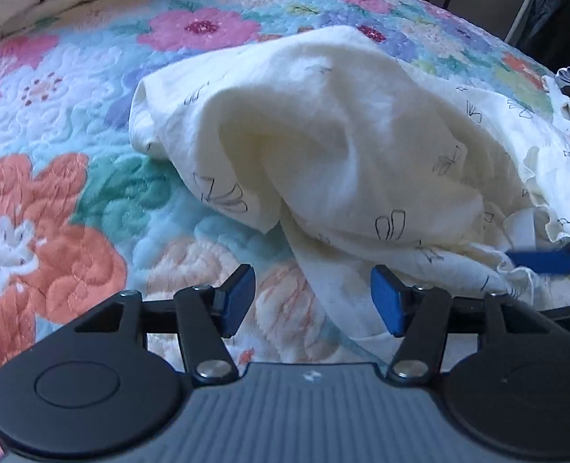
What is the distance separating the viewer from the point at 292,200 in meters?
0.18

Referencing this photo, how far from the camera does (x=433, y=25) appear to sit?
1.776 ft

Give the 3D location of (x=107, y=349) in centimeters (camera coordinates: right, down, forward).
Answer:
(-4.2, 2.8, 6.7)

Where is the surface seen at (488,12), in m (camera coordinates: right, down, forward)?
(0.758, -0.813, 0.884)

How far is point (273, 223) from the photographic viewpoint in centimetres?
18.8

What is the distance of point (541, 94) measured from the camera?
47.8 cm

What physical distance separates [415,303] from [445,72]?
0.43 meters

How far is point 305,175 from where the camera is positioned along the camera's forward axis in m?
0.17

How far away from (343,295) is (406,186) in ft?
0.23

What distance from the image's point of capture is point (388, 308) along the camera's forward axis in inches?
4.58

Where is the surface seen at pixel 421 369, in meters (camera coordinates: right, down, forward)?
(0.028, 0.029, 0.061)

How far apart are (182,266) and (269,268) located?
0.163 feet

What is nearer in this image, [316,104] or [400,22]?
[316,104]

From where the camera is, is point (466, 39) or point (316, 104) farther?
point (466, 39)

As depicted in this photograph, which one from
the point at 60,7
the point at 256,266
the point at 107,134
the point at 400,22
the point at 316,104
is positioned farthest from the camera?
the point at 400,22

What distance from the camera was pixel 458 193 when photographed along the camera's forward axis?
19.1cm

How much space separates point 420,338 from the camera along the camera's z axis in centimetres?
7.4

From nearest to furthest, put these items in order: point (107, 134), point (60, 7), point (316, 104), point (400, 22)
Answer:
point (316, 104) < point (107, 134) < point (60, 7) < point (400, 22)

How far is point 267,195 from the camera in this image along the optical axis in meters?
0.19

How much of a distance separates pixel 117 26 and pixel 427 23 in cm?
57.3

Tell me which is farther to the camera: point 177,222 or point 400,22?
point 400,22

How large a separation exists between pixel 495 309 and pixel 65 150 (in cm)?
27.9

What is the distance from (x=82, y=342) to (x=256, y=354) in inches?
4.18
